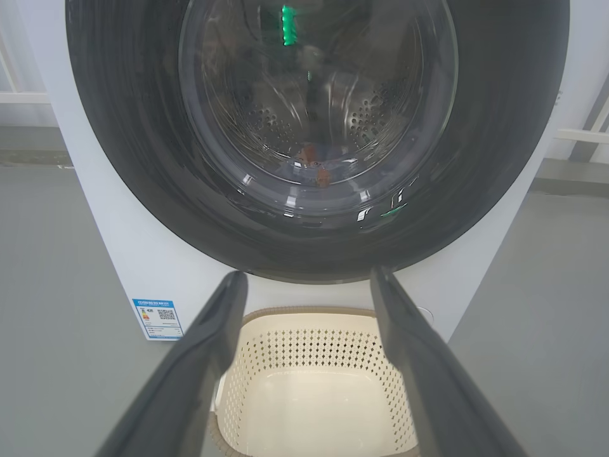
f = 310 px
Operator: Which one is more in the foreground, the spot at (555, 355) or the spot at (152, 73)?
[a] the spot at (555, 355)
[b] the spot at (152, 73)
Robot: b
Operator: What's the camera depth reading for the spot at (33, 139)?
[a] 24.6 centimetres
[b] 104.2 centimetres
[c] 50.6 centimetres
Robot: b
Operator: Give me the depth of the spot at (213, 155).
[a] 38.4 centimetres
[b] 294.5 centimetres
[c] 75.8 centimetres
[d] 149.4 centimetres
Robot: a
